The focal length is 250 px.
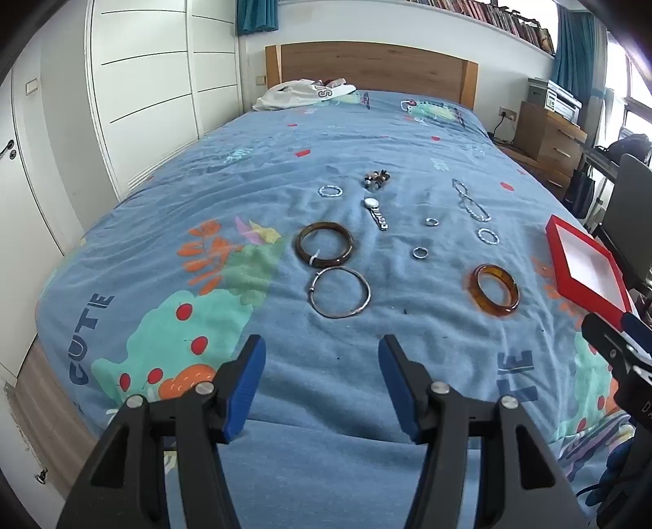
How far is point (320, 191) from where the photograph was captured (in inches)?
16.34

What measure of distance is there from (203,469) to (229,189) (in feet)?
1.52

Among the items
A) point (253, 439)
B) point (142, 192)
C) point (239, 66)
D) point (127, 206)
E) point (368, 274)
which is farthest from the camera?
point (239, 66)

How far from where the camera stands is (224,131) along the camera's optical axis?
872 mm

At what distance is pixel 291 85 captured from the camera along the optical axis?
1.23 meters

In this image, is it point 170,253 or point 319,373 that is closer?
point 319,373

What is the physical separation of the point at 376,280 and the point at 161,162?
1.29 meters

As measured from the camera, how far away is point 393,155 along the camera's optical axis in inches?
22.14

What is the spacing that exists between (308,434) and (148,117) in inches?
53.73

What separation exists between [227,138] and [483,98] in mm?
1836

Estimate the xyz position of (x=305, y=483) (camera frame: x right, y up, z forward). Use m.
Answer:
(-0.013, -0.157, 0.139)

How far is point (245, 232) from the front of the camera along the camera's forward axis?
34.3cm

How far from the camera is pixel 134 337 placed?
0.23 metres

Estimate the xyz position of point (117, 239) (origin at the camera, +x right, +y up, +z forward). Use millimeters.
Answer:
(-407, 68, 371)

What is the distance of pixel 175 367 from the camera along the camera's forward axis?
20.8 centimetres

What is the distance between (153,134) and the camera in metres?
0.88

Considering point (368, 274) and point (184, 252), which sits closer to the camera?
point (368, 274)
